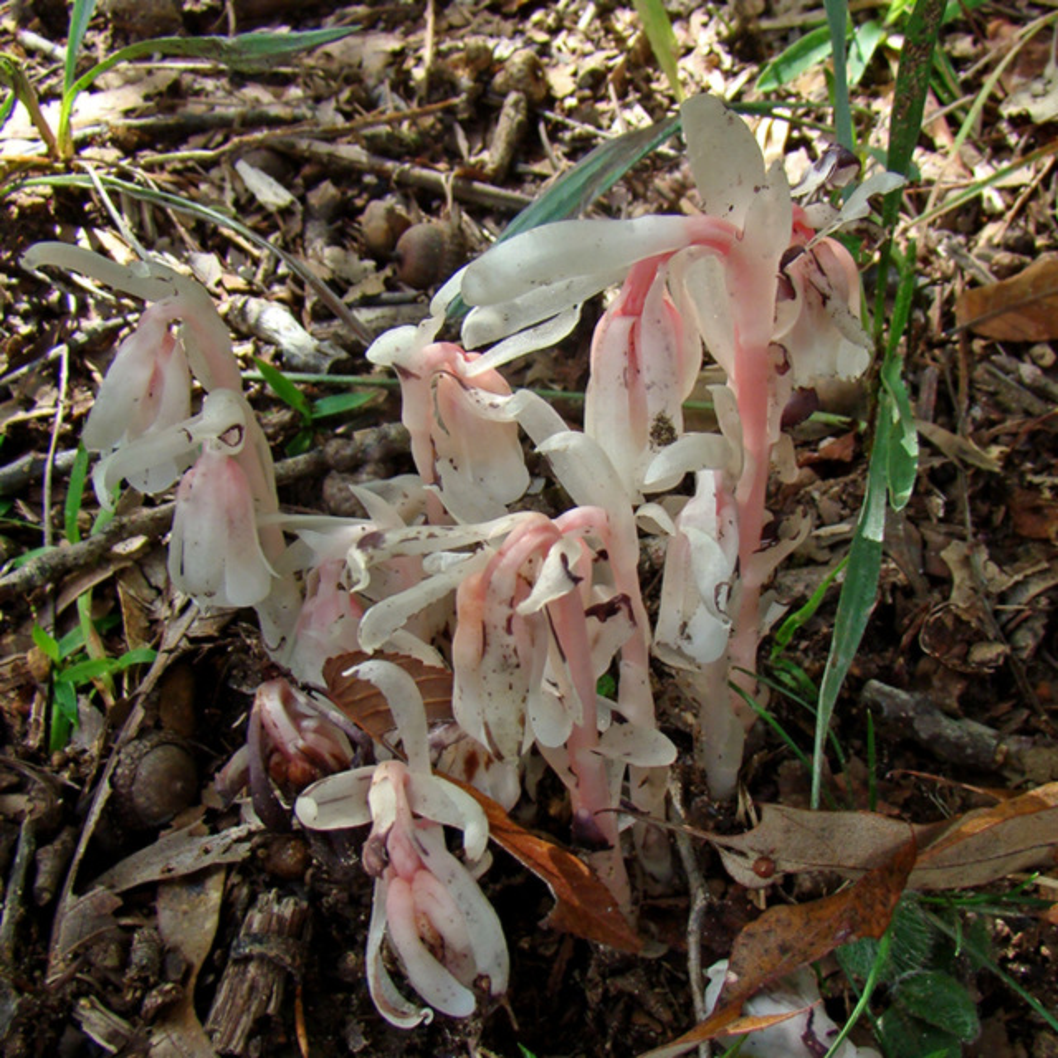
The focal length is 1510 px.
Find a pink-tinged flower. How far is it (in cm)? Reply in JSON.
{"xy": [415, 870], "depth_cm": 20.7}
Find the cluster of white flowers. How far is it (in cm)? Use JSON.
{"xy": [505, 552], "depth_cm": 19.5}
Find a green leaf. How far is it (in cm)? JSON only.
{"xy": [855, 590], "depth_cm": 22.6}
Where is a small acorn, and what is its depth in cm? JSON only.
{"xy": [154, 782], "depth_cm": 26.0}
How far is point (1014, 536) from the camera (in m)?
0.290
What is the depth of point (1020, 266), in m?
0.315
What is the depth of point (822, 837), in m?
0.224
